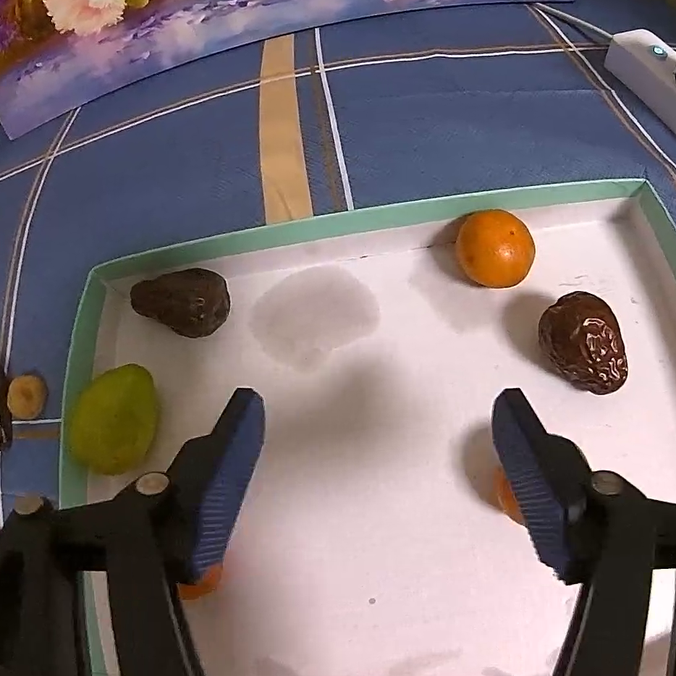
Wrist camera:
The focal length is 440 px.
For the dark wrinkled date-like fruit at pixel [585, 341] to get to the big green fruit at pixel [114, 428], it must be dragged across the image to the left.
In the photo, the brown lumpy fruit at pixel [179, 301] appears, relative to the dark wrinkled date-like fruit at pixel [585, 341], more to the left.
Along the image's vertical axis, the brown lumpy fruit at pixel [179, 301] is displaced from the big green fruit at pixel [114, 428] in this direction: up.
